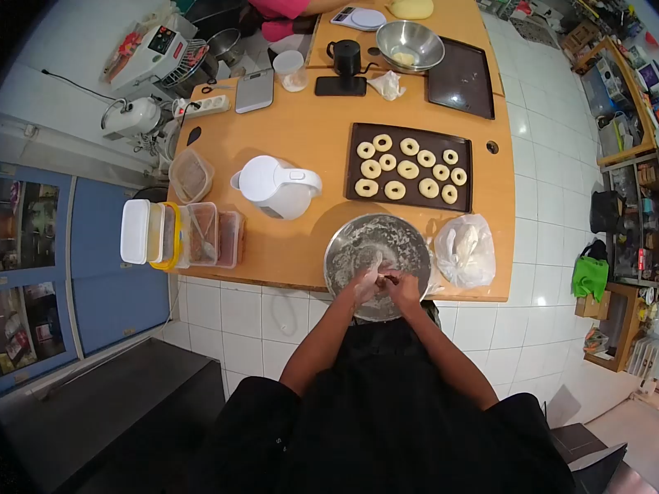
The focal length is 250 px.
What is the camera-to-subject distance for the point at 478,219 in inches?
25.48

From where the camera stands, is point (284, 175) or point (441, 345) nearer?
point (441, 345)

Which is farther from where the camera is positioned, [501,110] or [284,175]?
[501,110]

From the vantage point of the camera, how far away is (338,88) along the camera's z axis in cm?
70.2

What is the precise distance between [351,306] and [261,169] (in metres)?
0.35

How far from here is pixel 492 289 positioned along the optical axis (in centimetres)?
65.2

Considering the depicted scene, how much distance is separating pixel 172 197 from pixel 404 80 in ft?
2.82

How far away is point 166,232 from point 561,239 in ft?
7.07

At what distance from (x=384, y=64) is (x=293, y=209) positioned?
1.964 feet

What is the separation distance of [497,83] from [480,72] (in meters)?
0.07

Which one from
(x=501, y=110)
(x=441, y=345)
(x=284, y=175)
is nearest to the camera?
(x=441, y=345)

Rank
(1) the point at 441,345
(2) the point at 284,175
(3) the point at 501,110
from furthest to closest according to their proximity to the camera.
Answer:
(3) the point at 501,110
(2) the point at 284,175
(1) the point at 441,345

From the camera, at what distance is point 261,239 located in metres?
0.74

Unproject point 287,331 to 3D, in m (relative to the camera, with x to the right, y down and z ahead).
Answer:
(-0.266, 0.513, 1.480)

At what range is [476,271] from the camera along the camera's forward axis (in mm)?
596

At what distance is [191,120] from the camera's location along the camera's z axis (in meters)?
0.75

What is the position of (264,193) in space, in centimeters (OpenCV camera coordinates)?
(-13.8, -11.3, 51.8)

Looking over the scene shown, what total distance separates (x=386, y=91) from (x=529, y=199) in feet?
4.36

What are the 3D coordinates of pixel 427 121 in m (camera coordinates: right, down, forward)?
(0.291, -0.391, 0.667)

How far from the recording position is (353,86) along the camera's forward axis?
711 mm

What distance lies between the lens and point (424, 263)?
61.0cm

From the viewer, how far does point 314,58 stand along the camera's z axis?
708mm

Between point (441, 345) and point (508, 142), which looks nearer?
point (441, 345)
